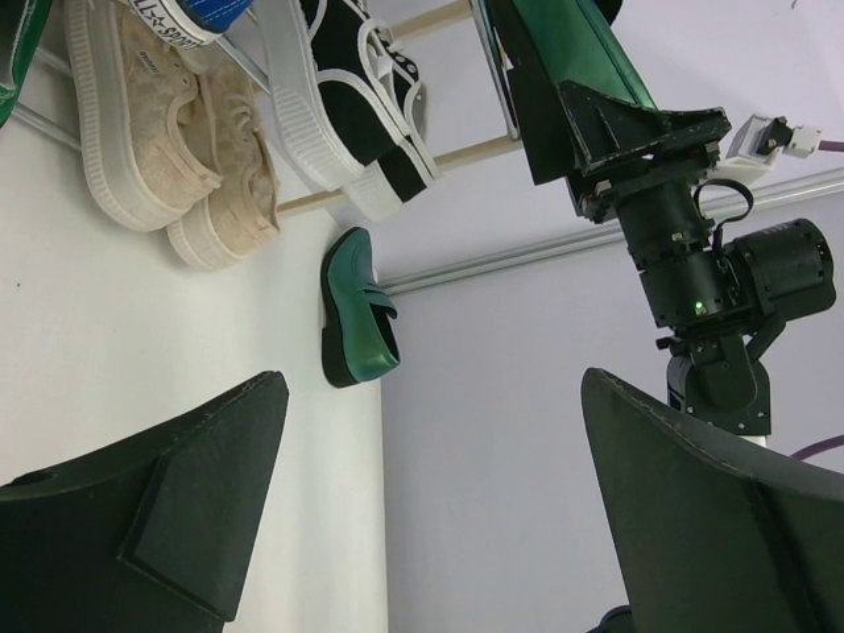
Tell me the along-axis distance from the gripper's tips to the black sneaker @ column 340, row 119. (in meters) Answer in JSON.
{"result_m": 0.258}
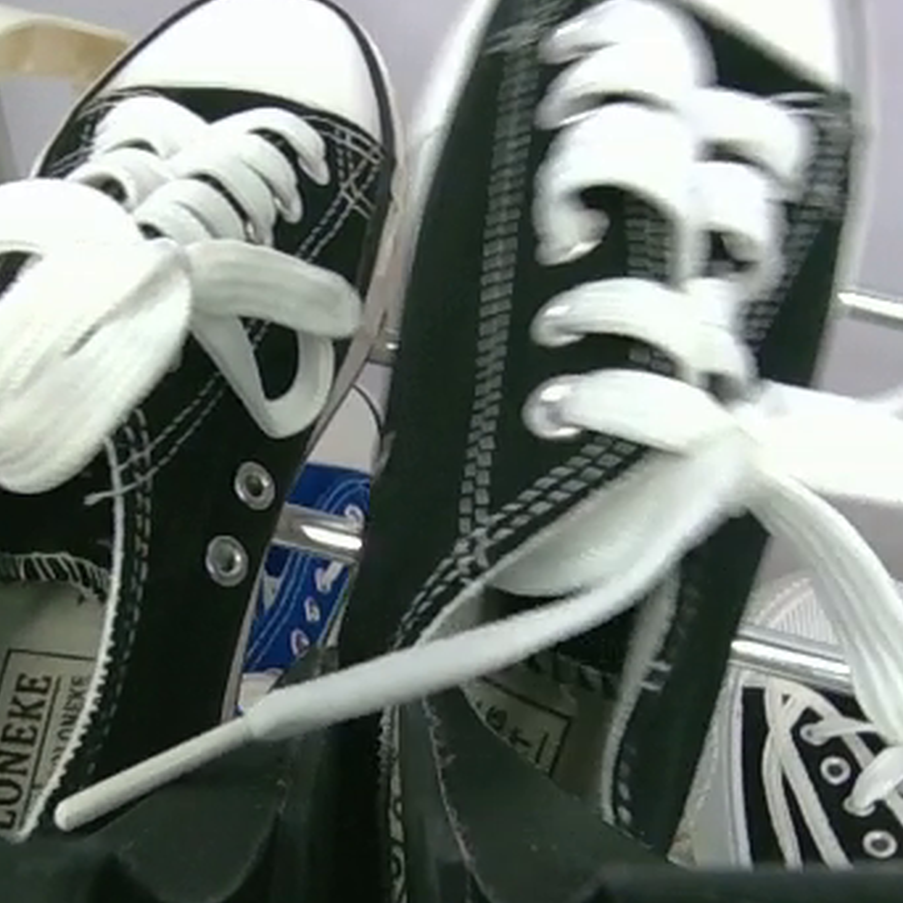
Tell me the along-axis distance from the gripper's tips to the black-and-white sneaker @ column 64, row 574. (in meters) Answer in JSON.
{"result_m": 0.028}
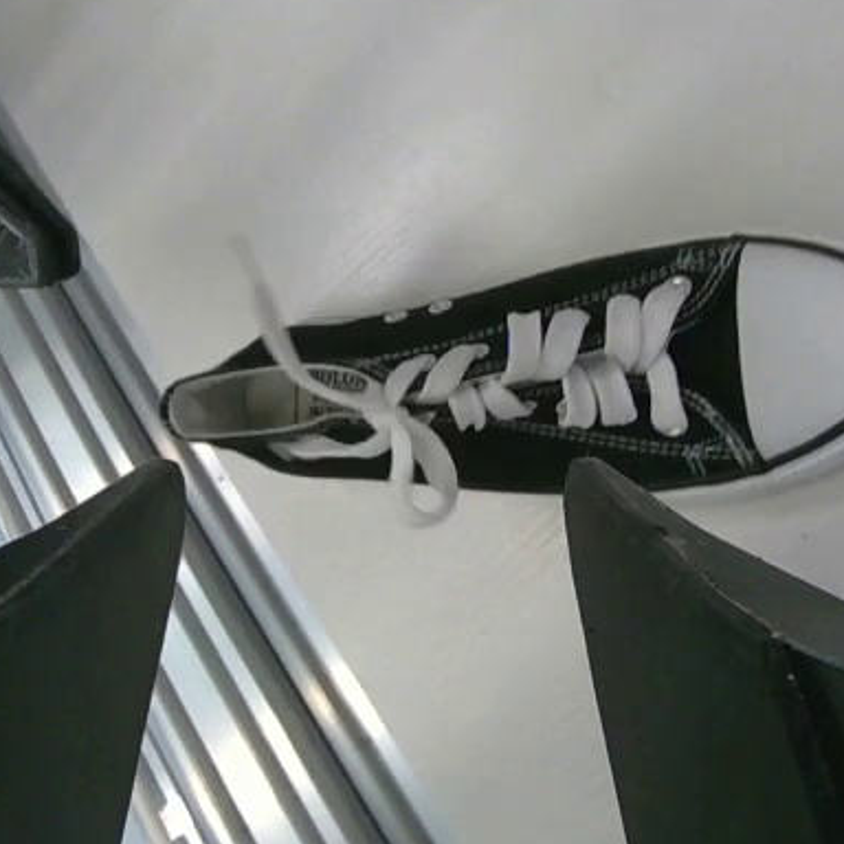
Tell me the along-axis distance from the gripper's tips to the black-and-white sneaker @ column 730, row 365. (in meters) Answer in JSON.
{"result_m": 0.091}
